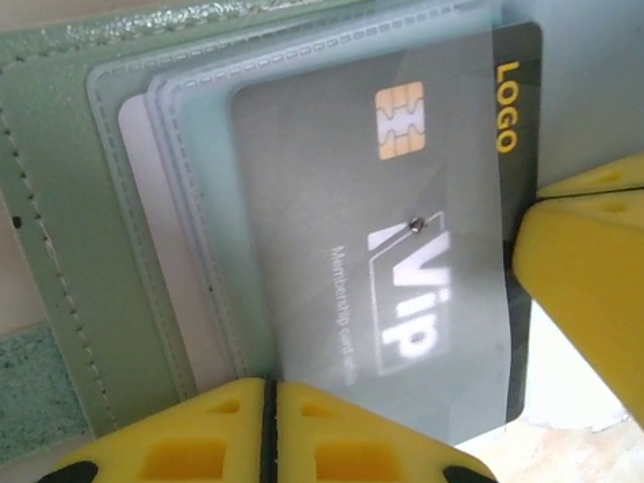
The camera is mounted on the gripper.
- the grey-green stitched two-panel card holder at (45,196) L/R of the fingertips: Left.
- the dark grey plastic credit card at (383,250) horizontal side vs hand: Right.
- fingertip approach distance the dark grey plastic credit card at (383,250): 0.9 cm.
